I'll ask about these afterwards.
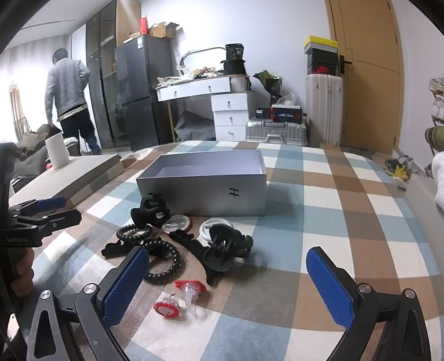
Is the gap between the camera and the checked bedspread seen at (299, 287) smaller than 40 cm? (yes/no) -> yes
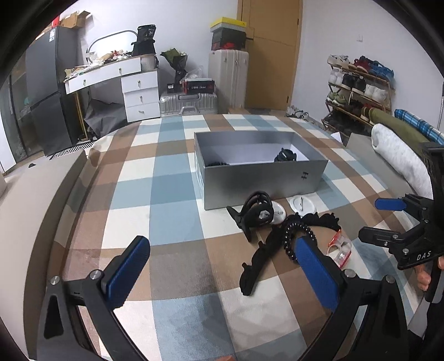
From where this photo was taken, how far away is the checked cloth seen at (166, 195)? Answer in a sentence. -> The camera depth at the checked cloth seen at (166, 195) is 23.2 cm.
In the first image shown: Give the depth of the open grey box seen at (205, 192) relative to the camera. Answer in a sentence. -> As far as I can tell, the open grey box seen at (205, 192) is 24.7 cm from the camera.
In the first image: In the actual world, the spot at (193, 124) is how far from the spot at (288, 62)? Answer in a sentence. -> As the crow flies, the spot at (193, 124) to the spot at (288, 62) is 125.1 cm.
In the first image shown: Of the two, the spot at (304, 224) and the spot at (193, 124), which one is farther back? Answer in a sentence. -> Of the pair the spot at (304, 224) and the spot at (193, 124), the one farther out is the spot at (193, 124).
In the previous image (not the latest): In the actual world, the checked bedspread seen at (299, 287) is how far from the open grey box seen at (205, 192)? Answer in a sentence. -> The vector from the checked bedspread seen at (299, 287) to the open grey box seen at (205, 192) has a length of 16.2 cm.
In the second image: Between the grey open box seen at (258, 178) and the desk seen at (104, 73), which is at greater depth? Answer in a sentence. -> Comparing the desk seen at (104, 73) and the grey open box seen at (258, 178), the more distant object is the desk.
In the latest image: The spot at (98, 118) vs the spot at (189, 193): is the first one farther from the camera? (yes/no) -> yes
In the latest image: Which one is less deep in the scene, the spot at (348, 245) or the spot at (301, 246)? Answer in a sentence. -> Depth-wise, of the spot at (348, 245) and the spot at (301, 246), the nearer is the spot at (301, 246).
